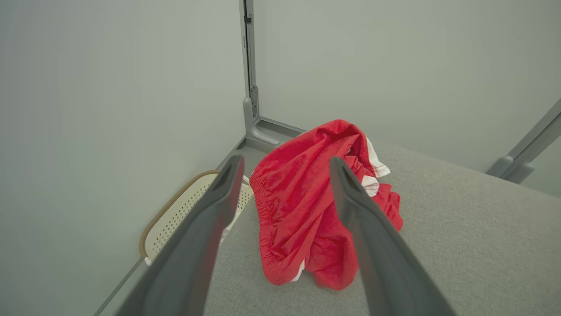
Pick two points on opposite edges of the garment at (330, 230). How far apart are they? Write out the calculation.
True span ~ 21.3 cm
Edges: (316, 128), (339, 289)
Span in the image = sqrt((339 - 316)**2 + (289 - 128)**2) = 163 px
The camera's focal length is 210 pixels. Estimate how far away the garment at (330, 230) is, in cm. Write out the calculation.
Depth = focal length * true span / span in the image = 210 * 21.3 / 163 = 27.4 cm
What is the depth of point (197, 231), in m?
0.07
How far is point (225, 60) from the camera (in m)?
0.65
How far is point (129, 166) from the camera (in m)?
0.45
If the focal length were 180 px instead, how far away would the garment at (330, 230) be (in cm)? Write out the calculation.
Depth = focal length * true span / span in the image = 180 * 21.3 / 163 = 23.5 cm
